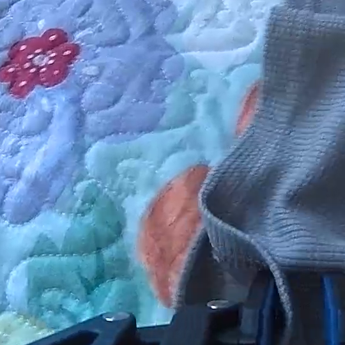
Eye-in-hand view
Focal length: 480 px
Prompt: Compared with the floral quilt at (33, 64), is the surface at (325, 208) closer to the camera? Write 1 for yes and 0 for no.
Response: 1

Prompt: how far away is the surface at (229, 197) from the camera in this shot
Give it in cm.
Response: Looks like 15.8cm.

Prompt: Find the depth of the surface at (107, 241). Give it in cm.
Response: Estimated at 19.3cm.

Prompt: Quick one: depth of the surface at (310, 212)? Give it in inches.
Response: I'd say 5.9in.

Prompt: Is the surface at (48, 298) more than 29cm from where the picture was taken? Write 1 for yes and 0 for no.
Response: 0

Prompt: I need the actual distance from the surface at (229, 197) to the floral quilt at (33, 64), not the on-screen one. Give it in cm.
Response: Estimated: 14.7cm.

